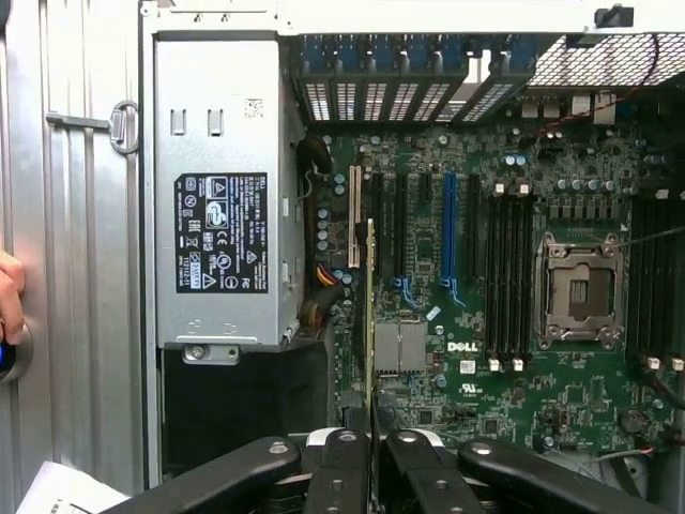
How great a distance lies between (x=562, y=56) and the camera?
0.891 ft

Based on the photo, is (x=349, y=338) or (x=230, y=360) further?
(x=349, y=338)

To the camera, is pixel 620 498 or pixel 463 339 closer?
pixel 620 498

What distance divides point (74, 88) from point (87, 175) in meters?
0.080

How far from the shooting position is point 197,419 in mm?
229

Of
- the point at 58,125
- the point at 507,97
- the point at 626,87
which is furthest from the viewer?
the point at 58,125

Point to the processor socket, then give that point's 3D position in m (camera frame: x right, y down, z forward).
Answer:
[580,291], at (0.209, 0.026, 0.365)

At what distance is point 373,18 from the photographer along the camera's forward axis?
213 millimetres

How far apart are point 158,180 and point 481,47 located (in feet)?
0.663

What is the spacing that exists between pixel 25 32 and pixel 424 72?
375mm

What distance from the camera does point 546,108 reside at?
346 mm

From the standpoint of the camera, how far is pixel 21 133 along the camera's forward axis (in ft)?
1.271

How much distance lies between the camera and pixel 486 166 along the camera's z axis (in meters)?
0.364

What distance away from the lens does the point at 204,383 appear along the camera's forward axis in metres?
0.228

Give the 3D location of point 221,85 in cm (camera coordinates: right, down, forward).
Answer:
(-6.4, -9.4, 22.1)

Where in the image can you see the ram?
(370,320)

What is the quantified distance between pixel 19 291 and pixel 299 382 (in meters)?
0.318

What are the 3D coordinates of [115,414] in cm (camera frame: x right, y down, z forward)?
(-21.7, 14.6, 40.1)

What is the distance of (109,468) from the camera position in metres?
0.404
